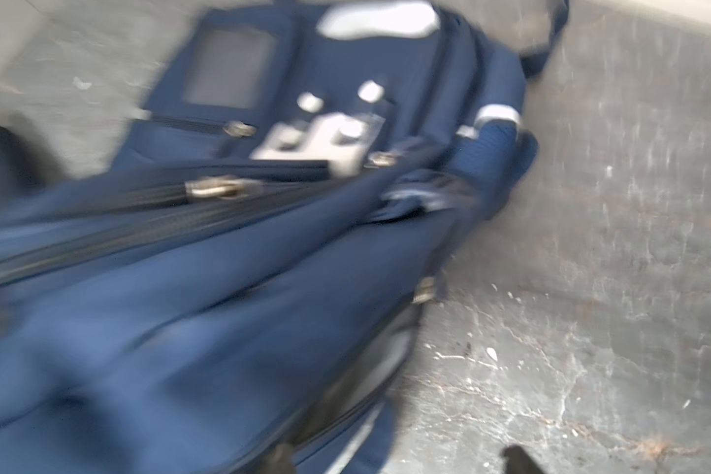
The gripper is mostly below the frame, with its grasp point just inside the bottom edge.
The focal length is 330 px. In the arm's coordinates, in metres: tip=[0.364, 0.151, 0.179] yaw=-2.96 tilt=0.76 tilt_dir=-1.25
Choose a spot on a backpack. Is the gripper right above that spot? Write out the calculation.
Backpack: at (201, 306)
Spot straight below the gripper: (433, 407)
Error right in the picture ≈ -0.071 m
Error up in the picture ≈ 0.041 m
Picture right, in the arm's axes = (cos(yaw), sin(yaw)) = (cos(-2.96), sin(-2.96)) = (-0.984, -0.181)
Picture up, in the arm's axes = (-sin(yaw), cos(yaw)) = (0.181, -0.984)
Move = error right * picture right + error up * picture up = -0.071 * (-0.984, -0.181) + 0.041 * (0.181, -0.984) = (0.077, -0.027) m
New position = tip + move = (0.364, 0.151) + (0.077, -0.027) = (0.441, 0.124) m
Distance to move = sqrt(0.077^2 + (-0.027)^2) = 0.082 m
Lined up (within 0.02 m)? 0.082 >= 0.02, so no
